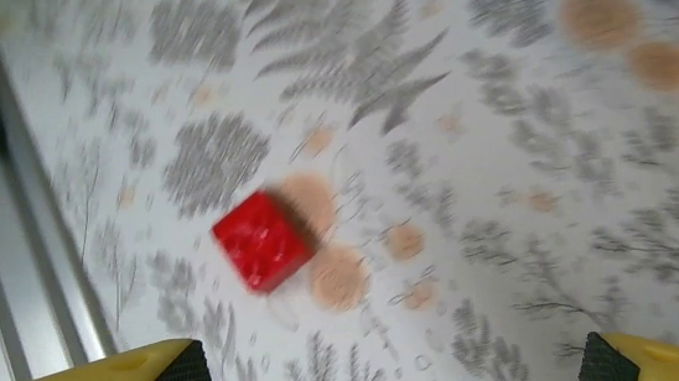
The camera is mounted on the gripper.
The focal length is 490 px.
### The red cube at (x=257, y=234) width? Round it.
Best guess: 3cm.

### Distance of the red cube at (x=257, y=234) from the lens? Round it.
23cm, roughly.

